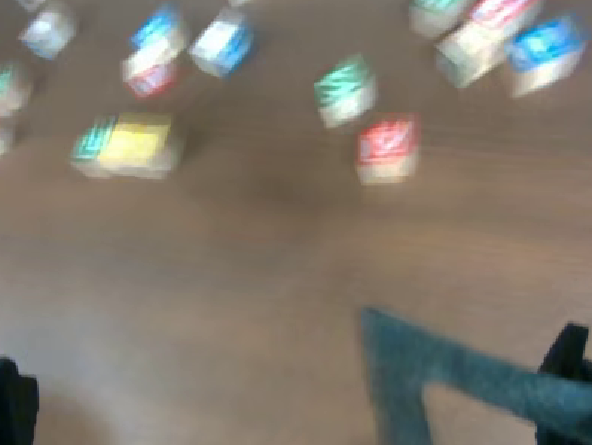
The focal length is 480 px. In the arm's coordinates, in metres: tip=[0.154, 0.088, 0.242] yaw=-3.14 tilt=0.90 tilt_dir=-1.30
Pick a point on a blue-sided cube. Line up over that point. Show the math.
Blue-sided cube: at (222, 48)
Spot straight below the gripper: (387, 419)
Gap right in the picture ~ -0.119 m
Gap up in the picture ~ 0.323 m
Picture right, in the arm's axes = (cos(yaw), sin(yaw)) = (cos(-3.14), sin(-3.14)) = (-1.000, -0.002)
Picture up, in the arm's axes = (-sin(yaw), cos(yaw)) = (0.002, -1.000)
Move = gap right * picture right + gap up * picture up = -0.119 * (-1.000, -0.002) + 0.323 * (0.002, -1.000) = (0.120, -0.323) m
New position = tip + move = (0.154, 0.088) + (0.120, -0.323) = (0.274, -0.235) m
Distance to move = sqrt(0.120**2 + (-0.323)**2) = 0.345 m
Lined up to begin with (within 0.02 m)? 0.345 >= 0.02, so no
